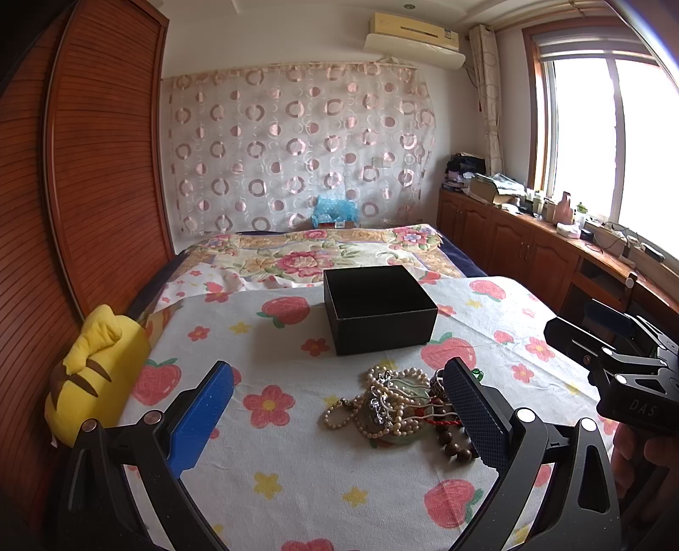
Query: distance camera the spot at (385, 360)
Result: Approximately 30.9 cm
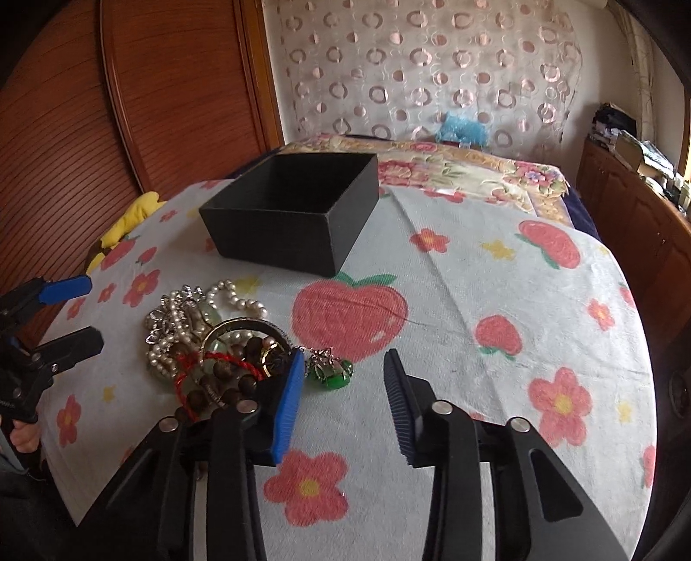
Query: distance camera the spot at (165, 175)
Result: Approximately 76.4 cm
